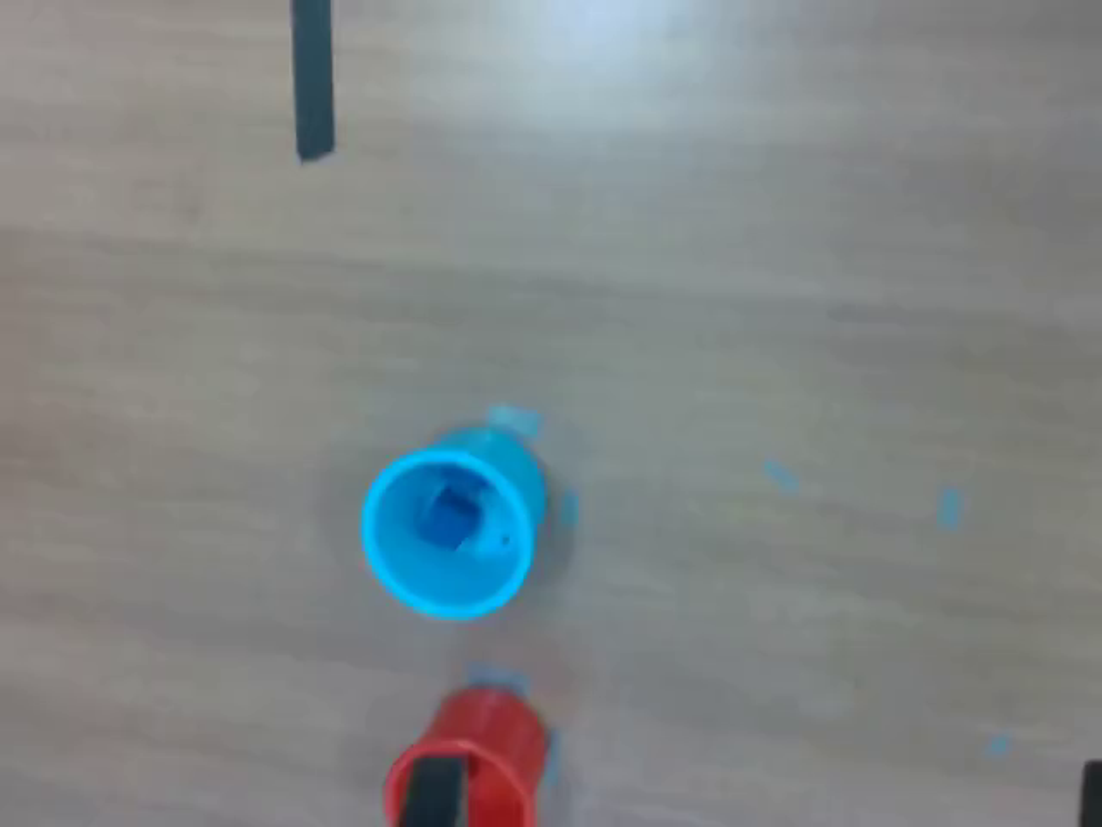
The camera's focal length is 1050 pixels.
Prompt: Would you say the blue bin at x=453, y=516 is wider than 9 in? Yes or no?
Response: No

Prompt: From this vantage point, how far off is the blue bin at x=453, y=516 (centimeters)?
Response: 62.4 cm

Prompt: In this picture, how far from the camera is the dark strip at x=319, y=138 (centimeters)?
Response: 60.4 cm

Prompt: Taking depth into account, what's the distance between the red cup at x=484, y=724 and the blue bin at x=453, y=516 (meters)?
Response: 0.132 m

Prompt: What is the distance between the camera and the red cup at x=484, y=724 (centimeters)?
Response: 64.4 cm

